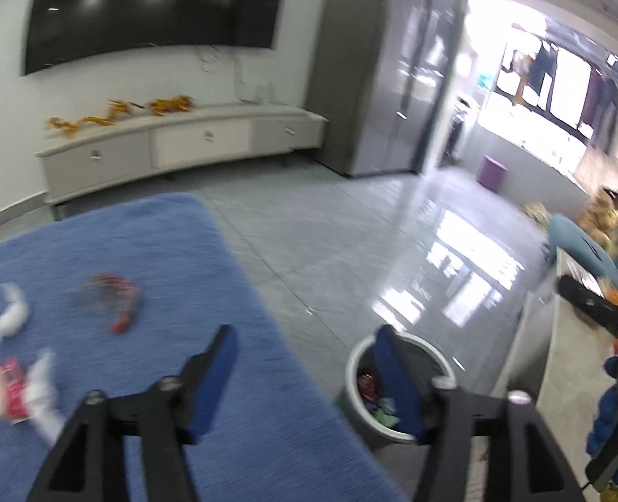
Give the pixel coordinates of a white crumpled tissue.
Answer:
(9,318)

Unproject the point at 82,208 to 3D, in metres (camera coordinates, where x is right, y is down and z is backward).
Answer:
(-1.216, -0.236, -1.090)

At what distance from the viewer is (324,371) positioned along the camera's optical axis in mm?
752

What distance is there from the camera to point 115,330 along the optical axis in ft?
0.788

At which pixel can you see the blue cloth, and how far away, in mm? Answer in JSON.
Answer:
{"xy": [132, 246], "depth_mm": 340}

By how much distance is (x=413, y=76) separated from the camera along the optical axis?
5.259 feet

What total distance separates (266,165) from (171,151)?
72.3 centimetres

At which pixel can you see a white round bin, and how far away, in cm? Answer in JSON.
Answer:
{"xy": [355, 358], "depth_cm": 49.1}

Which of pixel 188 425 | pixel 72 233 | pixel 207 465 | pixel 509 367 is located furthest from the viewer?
pixel 509 367

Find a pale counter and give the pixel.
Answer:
(566, 380)

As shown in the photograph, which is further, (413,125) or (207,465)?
(413,125)

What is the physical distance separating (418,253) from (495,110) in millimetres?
2998

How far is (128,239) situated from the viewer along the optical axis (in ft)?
1.141

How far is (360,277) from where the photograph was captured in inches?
43.81

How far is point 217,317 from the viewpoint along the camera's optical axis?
0.288m

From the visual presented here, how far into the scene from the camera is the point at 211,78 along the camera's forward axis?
4.522ft

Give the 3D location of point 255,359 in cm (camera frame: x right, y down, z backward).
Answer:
(-5.4, 11.0, -25.8)

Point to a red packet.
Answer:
(9,392)

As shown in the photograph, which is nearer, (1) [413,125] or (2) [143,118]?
(2) [143,118]

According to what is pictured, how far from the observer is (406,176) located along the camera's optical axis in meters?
2.275

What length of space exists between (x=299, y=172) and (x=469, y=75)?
2.492 meters

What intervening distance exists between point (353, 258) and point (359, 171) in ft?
2.995
